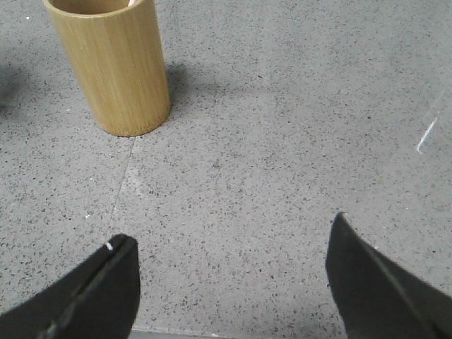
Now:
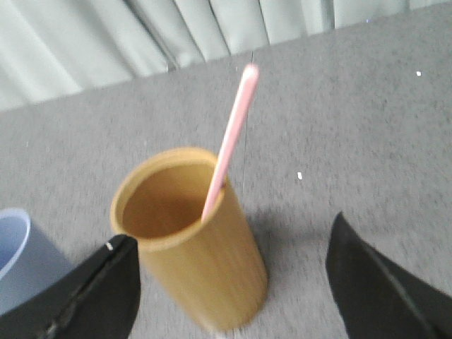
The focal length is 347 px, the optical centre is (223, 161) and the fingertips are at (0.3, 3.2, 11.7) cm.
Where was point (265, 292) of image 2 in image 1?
[166, 112]
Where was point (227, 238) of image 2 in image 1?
[143, 36]
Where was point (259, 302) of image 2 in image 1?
[160, 117]
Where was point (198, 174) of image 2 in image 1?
out of view
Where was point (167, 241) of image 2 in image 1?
[92, 15]
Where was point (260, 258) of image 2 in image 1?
[167, 82]
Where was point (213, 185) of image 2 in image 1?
out of view
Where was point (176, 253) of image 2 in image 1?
[98, 28]
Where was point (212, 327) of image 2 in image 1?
[116, 119]
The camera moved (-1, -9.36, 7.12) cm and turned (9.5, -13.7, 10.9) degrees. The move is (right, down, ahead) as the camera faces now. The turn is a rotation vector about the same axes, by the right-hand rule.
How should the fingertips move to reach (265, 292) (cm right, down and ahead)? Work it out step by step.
Same point in image 1: (166, 112)
Lens distortion: small
Corrected for the turn = (166, 112) rotated by (-9.5, 13.7, -10.9) degrees = (247, 174)
Parallax in y = 174 - 292 = -118 px
Pixels from centre = 174 - 161 = 13 px
Depth = (focal length * move down - pixels from centre * move ahead) / parallax = (347 * (-9.36) - 13 * 7.12) / (-118) = (-3247.92 - 92.56) / (-118) = -3340.48 / (-118) = 28.3 cm
Right of the camera = (x - centre x) * depth / focal length = (265 - 223) * 28.3 / 347 = 3.4 cm
Down from the camera = (y - centre y) * depth / focal length = (292 - 161) * 28.3 / 347 = 10.7 cm
Offset = (right, down, depth) - fingertips = (3.4, 10.7, 28.3) - (0.3, 3.2, 11.7) = (3.1, 7.5, 16.6) cm
Would the fingertips close on that exact spot? no
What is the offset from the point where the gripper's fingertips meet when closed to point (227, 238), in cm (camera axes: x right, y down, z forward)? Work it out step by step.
Same point in image 1: (143, 36)
Lens distortion: small
Corrected for the turn = (143, 36) rotated by (-9.5, 13.7, -10.9) degrees = (213, 109)
Parallax in y = 109 - 238 = -129 px
Pixels from centre = 109 - 161 = -52 px
Depth = (focal length * move down - pixels from centre * move ahead) / parallax = (347 * (-9.36) - (-52) * 7.12) / (-129) = (-3247.92 - (-370.24)) / (-129) = -2877.68 / (-129) = 22.3 cm
Right of the camera = (x - centre x) * depth / focal length = (227 - 223) * 22.3 / 347 = 0.3 cm
Down from the camera = (y - centre y) * depth / focal length = (238 - 161) * 22.3 / 347 = 4.9 cm
Offset = (right, down, depth) - fingertips = (0.3, 4.9, 22.3) - (0.3, 3.2, 11.7) = (0.0, 1.7, 10.6) cm
Would the fingertips close on that exact spot? no
